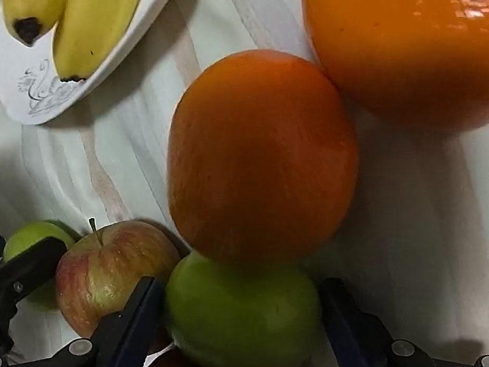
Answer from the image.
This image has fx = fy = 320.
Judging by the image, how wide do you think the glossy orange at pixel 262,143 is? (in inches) 1.9
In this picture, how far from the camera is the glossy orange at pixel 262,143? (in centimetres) 6.9
